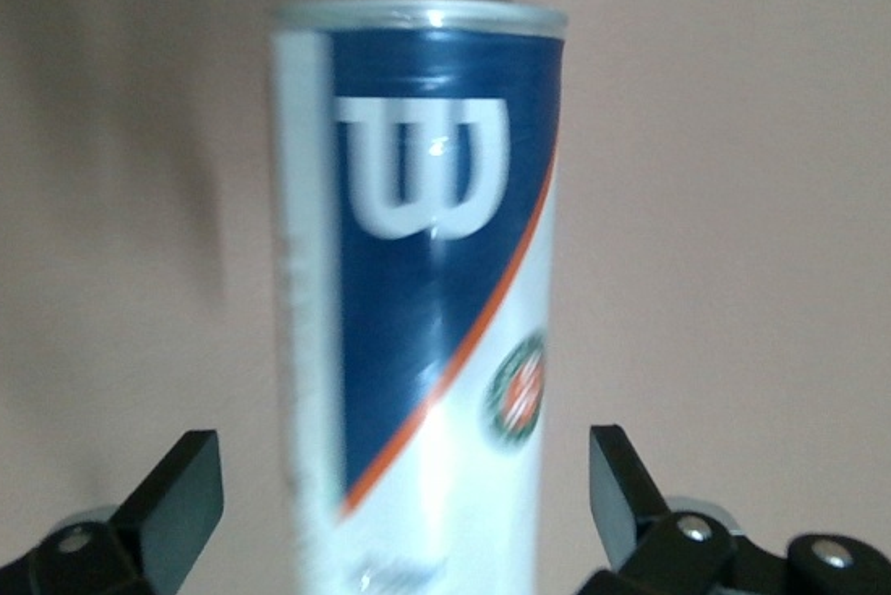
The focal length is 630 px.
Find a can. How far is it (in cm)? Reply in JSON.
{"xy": [417, 106], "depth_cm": 12.1}
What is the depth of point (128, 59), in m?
0.191
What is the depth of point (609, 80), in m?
0.214
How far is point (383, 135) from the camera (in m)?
0.122
